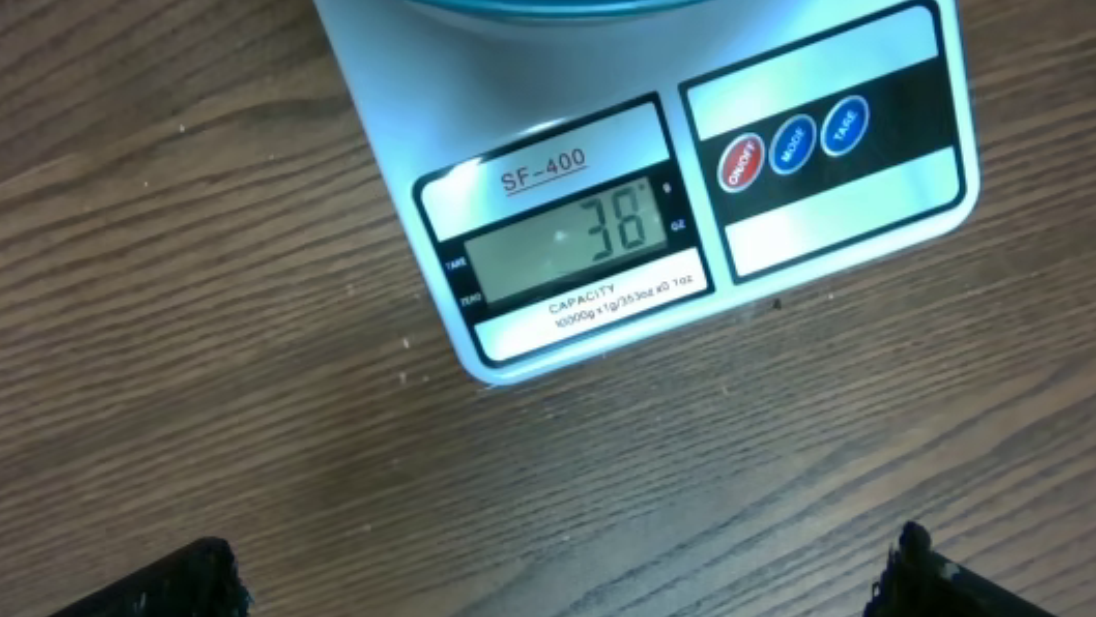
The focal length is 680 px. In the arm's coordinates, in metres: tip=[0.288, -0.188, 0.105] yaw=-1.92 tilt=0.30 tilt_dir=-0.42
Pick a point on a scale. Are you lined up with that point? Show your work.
Scale: pixel (842, 203)
Going straight down, the gripper lands at: (561, 392)
Offset right in the picture ~ 0.076 m
Offset up in the picture ~ 0.057 m
Picture right, in the arm's axes = (cos(yaw), sin(yaw)) = (cos(-1.92), sin(-1.92)) = (-0.342, -0.940)
Picture up, in the arm's axes = (-sin(yaw), cos(yaw)) = (0.940, -0.342)
Move = offset right * picture right + offset up * picture up = 0.076 * (-0.342, -0.940) + 0.057 * (0.940, -0.342) = (0.028, -0.091) m
Goal = tip + move = (0.288, -0.188) + (0.028, -0.091) = (0.316, -0.279) m
Distance to move = sqrt(0.028**2 + (-0.091)**2) = 0.095 m
Lined up (within 0.02 m)? 0.095 >= 0.02, so no
